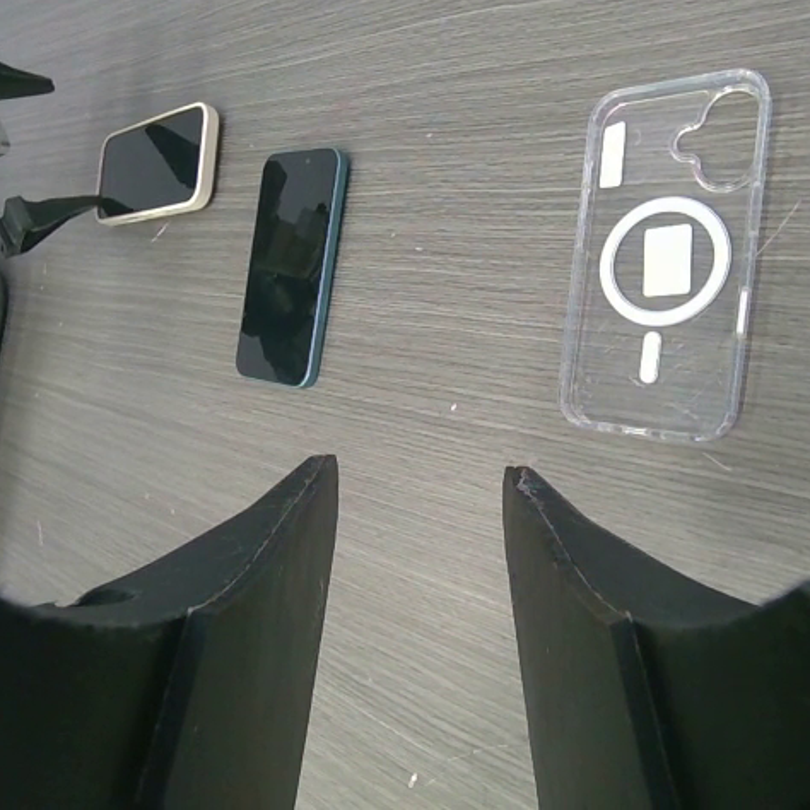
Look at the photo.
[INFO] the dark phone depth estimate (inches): 16
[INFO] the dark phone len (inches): 6
